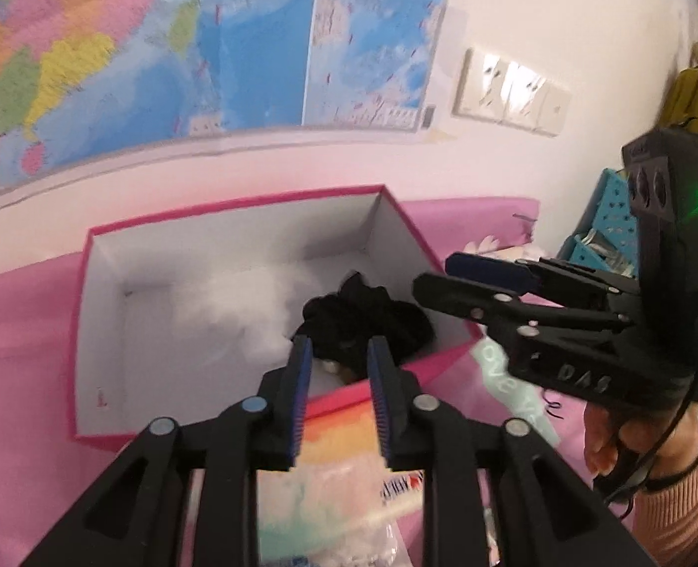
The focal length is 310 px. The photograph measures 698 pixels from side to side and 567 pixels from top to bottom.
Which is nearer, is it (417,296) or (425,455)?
(425,455)

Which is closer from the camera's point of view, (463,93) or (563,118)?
(463,93)

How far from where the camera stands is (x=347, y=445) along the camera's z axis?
17.4 cm

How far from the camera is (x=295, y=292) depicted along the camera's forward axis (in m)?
0.306

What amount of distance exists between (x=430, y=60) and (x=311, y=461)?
360 mm

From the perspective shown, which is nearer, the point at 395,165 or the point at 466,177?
the point at 395,165

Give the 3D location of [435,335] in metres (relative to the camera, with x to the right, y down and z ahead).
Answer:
(0.069, 0.042, 0.237)

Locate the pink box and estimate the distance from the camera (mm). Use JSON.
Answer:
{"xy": [232, 207], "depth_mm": 240}

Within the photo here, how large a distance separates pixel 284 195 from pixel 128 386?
0.224 m

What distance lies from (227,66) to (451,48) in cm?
22.4

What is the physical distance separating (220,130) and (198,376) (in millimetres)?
216

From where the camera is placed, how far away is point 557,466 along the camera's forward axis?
4.9 cm

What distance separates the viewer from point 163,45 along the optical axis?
14.8 centimetres

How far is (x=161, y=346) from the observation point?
23.9cm

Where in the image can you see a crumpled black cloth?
[365,319]

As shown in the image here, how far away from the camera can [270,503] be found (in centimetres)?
13.9

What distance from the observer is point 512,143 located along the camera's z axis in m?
0.366

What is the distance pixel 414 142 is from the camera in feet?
1.039

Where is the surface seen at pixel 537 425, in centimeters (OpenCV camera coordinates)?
(19.3, 14.7, 24.4)

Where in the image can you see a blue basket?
[605,225]
